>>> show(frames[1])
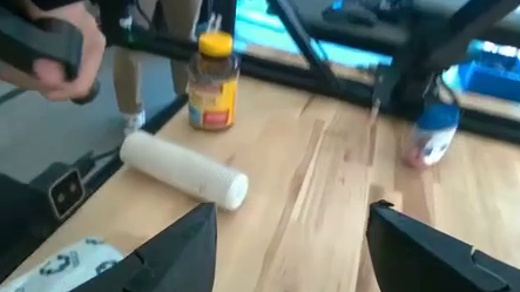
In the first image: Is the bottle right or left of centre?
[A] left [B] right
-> B
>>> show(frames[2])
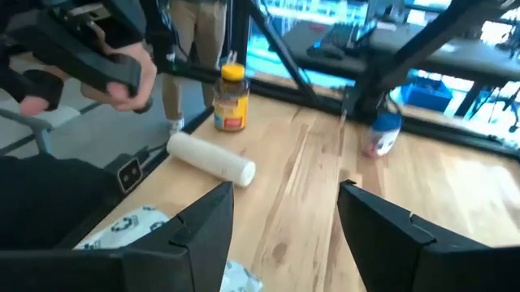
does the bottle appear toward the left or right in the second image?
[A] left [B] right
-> B
